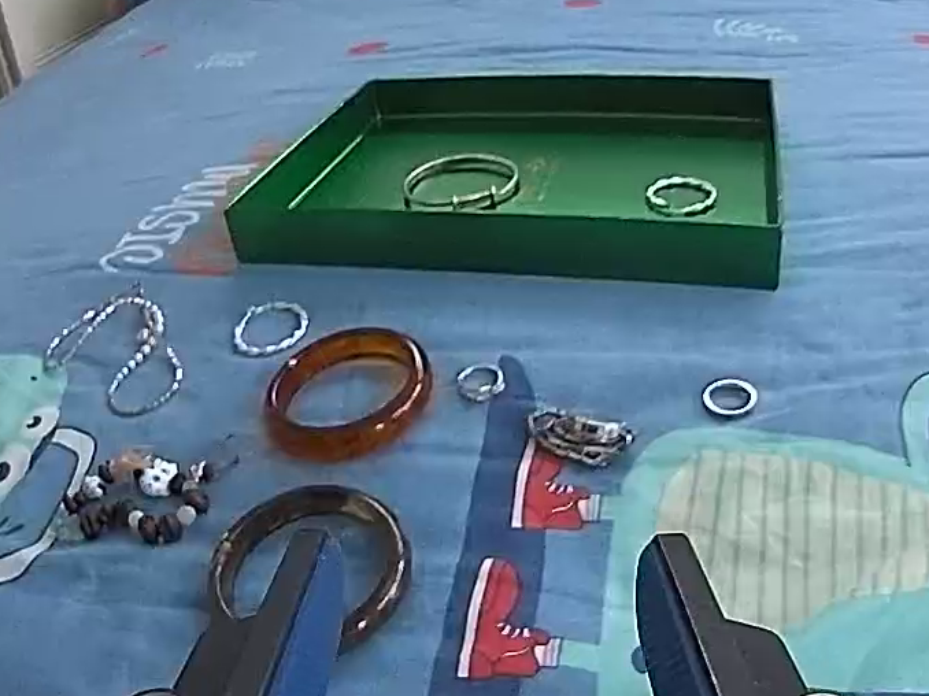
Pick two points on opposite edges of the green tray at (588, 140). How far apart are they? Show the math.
True size ≈ 31.1 cm
Edges: (277, 159), (778, 184)
Apparent size = √((778 − 277)² + (184 − 159)²) = 502 px
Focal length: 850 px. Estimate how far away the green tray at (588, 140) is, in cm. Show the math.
Distance from the camera = focal length × true size / apparent size = 850 × 31.1 / 502 = 52.7 cm
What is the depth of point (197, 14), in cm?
118.3
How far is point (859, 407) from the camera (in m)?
0.317
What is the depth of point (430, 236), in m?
0.430
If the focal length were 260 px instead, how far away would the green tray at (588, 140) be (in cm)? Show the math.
Distance from the camera = focal length × true size / apparent size = 260 × 31.1 / 502 = 16.1 cm
